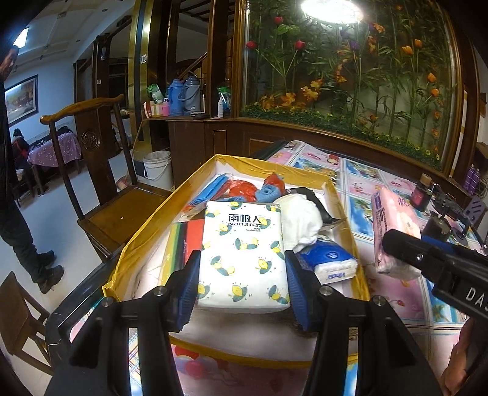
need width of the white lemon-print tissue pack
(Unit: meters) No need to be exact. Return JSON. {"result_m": 0.05}
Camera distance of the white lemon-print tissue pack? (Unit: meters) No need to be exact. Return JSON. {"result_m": 0.10}
